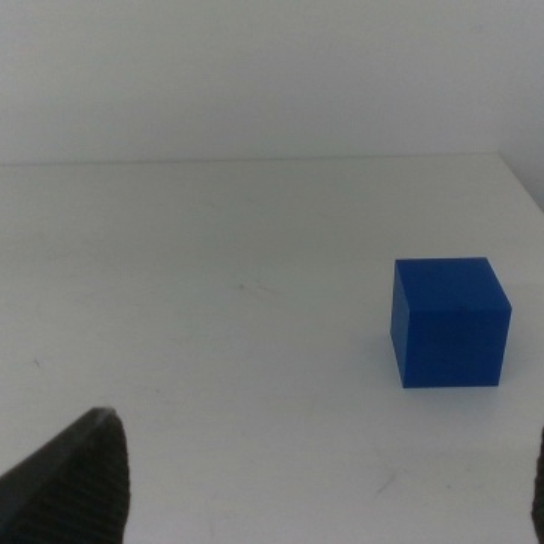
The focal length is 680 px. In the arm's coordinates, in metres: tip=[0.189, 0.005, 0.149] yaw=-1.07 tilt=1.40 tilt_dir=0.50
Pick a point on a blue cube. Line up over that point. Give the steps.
Blue cube: pixel (449, 322)
Spot straight below the gripper: below the image
Error right in the image ~ 0.068 m
Error up in the image ~ 0.197 m
Image right, in the arm's axes = (cos(yaw), sin(yaw)) = (cos(-1.07), sin(-1.07)) = (0.480, -0.877)
Image up, in the arm's axes = (-sin(yaw), cos(yaw)) = (0.877, 0.480)
Move = error right * image right + error up * image up = 0.068 * (0.480, -0.877) + 0.197 * (0.877, 0.480) = (0.205, 0.035) m
New position = tip + move = (0.189, 0.005) + (0.205, 0.035) = (0.394, 0.040) m
Distance to move = sqrt(0.205**2 + 0.035**2) = 0.208 m
Lined up already (within 0.02 m)? 0.208 >= 0.02, so no
